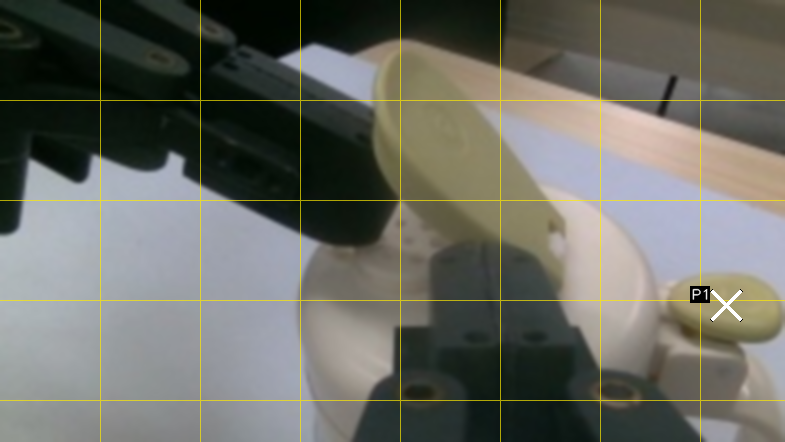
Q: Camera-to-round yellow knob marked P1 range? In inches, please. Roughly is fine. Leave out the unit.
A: 5
